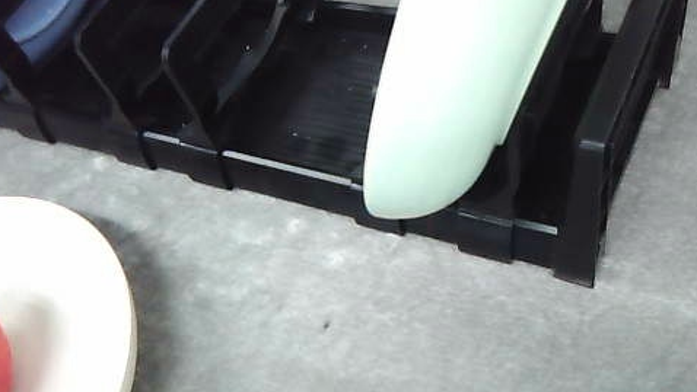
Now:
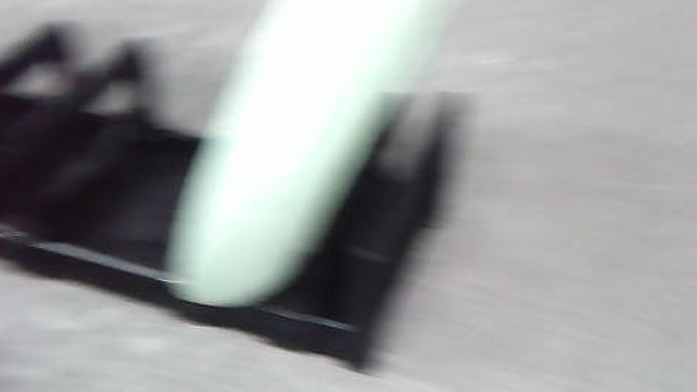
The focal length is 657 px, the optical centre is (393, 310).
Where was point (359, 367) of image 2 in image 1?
[579, 278]
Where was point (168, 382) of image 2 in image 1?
[361, 300]
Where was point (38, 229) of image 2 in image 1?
[216, 137]
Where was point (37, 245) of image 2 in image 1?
[220, 153]
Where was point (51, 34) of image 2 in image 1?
out of view
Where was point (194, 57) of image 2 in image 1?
out of view
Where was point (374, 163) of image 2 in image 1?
[589, 11]
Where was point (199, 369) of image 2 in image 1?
[392, 284]
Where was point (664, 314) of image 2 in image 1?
out of view
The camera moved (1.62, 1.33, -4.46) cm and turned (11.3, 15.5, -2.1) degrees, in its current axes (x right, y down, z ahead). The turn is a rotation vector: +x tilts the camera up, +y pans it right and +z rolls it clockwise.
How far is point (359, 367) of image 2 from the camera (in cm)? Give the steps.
Same point in image 1: (579, 278)
Lens distortion: small
Without the rotation = (579, 278) rotated by (-11.3, -15.5, 2.1) degrees = (396, 411)
Disparity in y = 411 - 367 = 44 px
Pixels from centre = 411 - 310 = 101 px
Depth = (focal length × move down - pixels from centre × move ahead) / disparity = (657 × 1.33 - 101 × (-4.46)) / 44 = (873.81 - (-450.46)) / 44 = 1324.27 / 44 = 30.1 cm
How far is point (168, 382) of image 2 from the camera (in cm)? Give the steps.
Same point in image 1: (361, 300)
Lens distortion: small
Without the rotation = (361, 300) rotated by (-11.3, -15.5, 2.1) degrees = (171, 430)
Disparity in y = 430 - 382 = 48 px
Pixels from centre = 430 - 310 = 120 px
Depth = (focal length × move down - pixels from centre × move ahead) / disparity = (657 × 1.33 - 120 × (-4.46)) / 48 = (873.81 - (-535.2)) / 48 = 1409.01 / 48 = 29.4 cm
